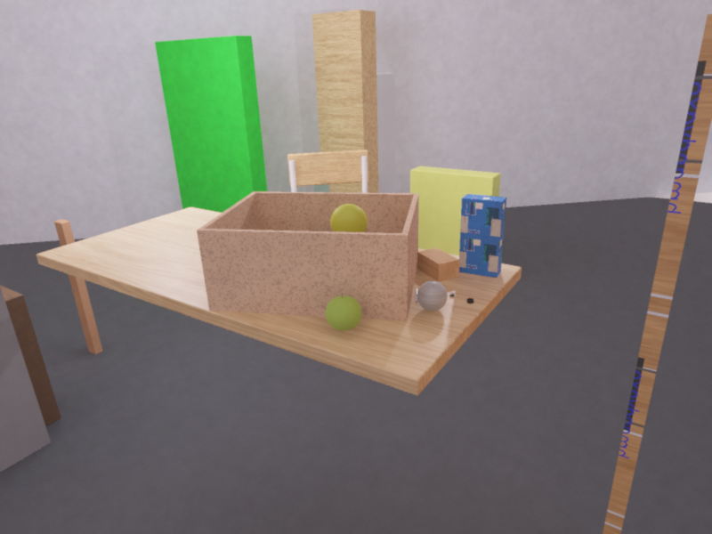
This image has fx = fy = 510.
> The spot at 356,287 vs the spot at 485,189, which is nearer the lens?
The spot at 356,287
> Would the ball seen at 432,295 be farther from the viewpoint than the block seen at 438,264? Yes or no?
No
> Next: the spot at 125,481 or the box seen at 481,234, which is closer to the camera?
The box seen at 481,234
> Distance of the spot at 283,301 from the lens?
About 0.997 m
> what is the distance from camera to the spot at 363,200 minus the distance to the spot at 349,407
About -0.870 m
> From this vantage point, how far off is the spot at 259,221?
About 1.260 m
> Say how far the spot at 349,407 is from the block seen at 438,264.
About 1.126 m
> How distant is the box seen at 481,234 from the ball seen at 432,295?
About 0.235 m
